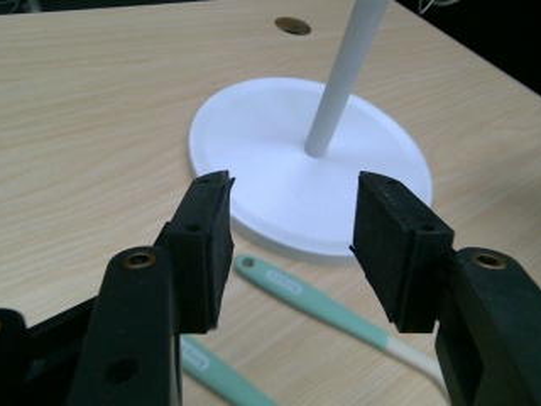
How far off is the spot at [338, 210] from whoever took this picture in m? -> 0.275 metres
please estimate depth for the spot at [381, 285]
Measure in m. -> 0.094 metres
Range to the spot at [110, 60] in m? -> 0.356 metres
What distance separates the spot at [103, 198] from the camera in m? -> 0.254 metres
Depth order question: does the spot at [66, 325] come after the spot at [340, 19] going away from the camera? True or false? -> false
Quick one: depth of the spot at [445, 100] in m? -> 0.436 metres
